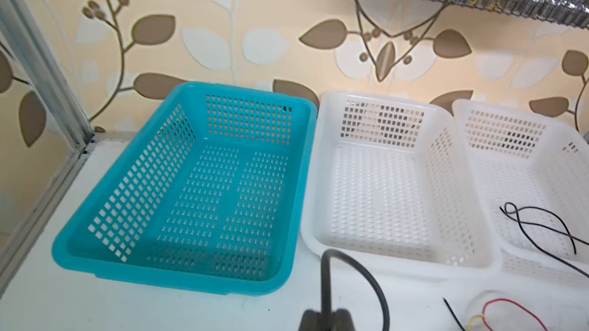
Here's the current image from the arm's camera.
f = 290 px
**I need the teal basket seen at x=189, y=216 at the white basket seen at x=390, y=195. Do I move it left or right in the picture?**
Right

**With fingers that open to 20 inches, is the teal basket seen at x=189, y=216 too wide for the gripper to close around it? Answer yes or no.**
No

